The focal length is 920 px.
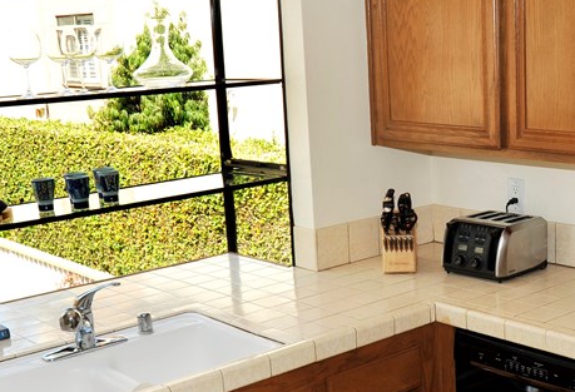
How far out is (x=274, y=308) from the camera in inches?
118

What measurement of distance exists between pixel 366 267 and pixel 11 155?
4.24 ft

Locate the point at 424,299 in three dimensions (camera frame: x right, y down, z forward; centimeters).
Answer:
(44, 34, 295)

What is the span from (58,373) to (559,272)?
1670 mm

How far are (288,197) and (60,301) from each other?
2.86 feet

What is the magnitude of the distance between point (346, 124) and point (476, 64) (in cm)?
61

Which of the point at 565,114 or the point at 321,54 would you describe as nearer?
the point at 565,114

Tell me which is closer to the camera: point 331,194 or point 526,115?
point 526,115

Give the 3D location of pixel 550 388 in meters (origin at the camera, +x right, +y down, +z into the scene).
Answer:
(0.76, 0.56, 2.56)

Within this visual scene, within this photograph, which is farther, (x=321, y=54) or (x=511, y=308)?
(x=321, y=54)

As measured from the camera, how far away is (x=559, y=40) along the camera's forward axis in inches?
108

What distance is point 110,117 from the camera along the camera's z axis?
3.69 metres

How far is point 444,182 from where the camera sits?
3.66 m

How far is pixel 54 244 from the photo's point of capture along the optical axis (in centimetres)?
368

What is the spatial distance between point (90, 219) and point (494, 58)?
1.73 m

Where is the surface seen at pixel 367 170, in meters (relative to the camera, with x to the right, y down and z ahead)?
(0.31, -0.10, 3.52)

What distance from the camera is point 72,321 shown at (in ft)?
8.90

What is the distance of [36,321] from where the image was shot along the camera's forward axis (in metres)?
3.01

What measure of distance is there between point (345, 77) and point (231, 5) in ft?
1.65

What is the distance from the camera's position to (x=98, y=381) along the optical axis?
9.12 feet

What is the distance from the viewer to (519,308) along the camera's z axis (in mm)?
2760
